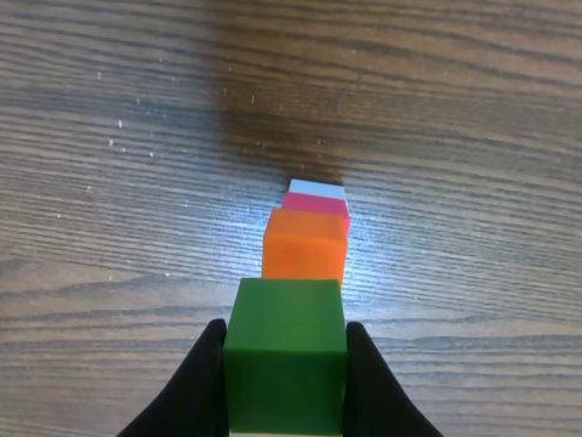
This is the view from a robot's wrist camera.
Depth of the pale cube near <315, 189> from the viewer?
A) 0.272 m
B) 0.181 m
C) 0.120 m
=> B)
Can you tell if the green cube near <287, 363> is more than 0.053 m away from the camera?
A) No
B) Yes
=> B)
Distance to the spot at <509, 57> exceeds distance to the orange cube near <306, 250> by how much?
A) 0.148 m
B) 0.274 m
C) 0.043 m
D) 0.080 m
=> C)
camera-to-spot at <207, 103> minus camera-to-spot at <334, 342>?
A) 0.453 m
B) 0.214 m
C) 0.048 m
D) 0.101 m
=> D)
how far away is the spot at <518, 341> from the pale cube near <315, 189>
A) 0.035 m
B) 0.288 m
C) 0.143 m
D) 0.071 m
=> C)
